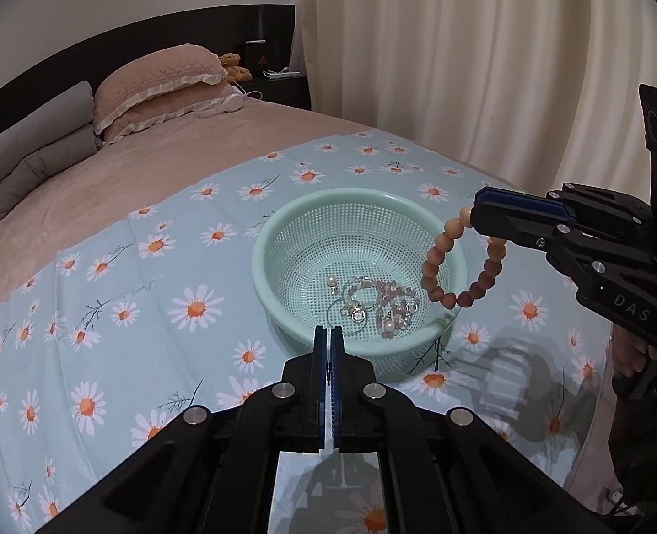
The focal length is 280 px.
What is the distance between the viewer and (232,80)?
1226 mm

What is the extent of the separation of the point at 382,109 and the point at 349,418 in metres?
1.444

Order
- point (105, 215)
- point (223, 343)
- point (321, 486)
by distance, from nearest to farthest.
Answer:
point (321, 486), point (223, 343), point (105, 215)

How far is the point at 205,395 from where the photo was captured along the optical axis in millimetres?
229

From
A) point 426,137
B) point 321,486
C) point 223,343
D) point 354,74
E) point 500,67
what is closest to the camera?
point 321,486

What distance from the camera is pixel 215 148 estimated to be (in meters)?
0.653

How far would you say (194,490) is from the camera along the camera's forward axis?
44mm

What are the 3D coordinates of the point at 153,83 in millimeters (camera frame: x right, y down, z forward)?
(-744, -785, 838)

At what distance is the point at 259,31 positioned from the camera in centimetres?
130.2

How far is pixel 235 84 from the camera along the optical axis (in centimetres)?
124.8

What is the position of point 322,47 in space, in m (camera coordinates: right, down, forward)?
(-0.028, -1.215, 1.214)

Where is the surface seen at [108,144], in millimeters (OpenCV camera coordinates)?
(-938, -519, 842)

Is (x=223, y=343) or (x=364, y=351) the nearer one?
(x=364, y=351)

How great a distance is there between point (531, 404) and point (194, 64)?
1504mm

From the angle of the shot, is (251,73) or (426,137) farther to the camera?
(251,73)

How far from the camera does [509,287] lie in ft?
1.076

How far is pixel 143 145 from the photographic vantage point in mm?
755

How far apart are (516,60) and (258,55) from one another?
1457mm

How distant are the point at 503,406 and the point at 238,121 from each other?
1014 mm

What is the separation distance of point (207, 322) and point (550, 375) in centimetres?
40.3

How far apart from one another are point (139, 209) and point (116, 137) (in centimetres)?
81.0

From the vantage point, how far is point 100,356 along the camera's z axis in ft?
0.767

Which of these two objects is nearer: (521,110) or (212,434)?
(212,434)
